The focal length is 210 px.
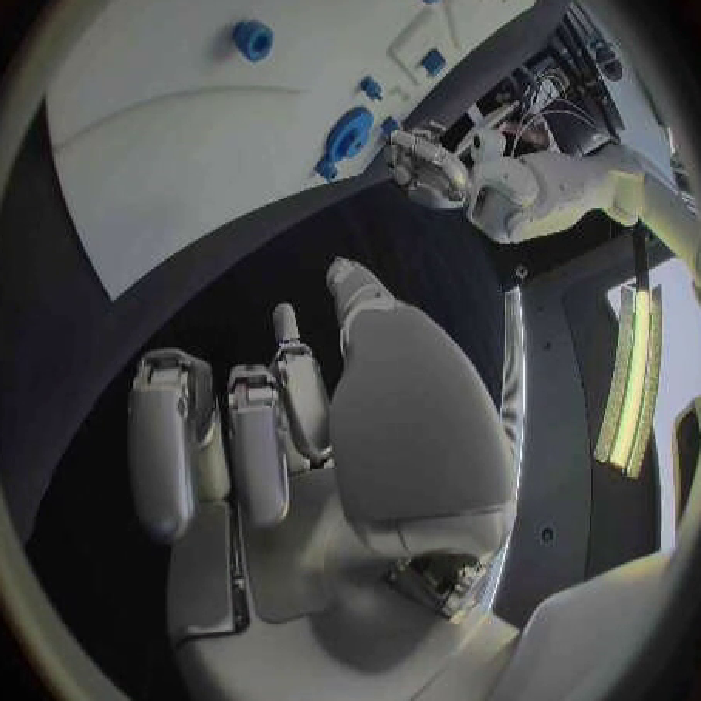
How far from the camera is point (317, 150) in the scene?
6.94 inches

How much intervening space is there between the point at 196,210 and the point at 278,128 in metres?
0.078

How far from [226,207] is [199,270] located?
80mm

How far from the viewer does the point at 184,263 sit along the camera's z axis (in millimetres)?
152

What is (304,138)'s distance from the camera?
146 millimetres

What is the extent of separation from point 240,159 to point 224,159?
1.4cm

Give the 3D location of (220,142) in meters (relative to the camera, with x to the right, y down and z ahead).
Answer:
(-0.079, -0.102, 0.086)

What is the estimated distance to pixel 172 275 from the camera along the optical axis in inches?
5.72

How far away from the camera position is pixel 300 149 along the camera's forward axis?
15.5 centimetres

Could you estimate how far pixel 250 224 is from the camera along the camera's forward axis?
0.693 ft

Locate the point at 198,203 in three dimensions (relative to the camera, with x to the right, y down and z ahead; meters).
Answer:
(-0.109, -0.085, 0.110)

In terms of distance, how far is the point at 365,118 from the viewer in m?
0.159

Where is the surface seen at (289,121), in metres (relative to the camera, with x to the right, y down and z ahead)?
(-0.045, -0.139, 0.115)

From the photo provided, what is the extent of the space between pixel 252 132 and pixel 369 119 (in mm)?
133

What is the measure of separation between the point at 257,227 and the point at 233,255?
0.042 m

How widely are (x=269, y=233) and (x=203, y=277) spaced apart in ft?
0.369

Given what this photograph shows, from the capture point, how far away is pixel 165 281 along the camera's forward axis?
0.141 meters

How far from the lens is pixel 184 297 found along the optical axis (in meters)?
0.190
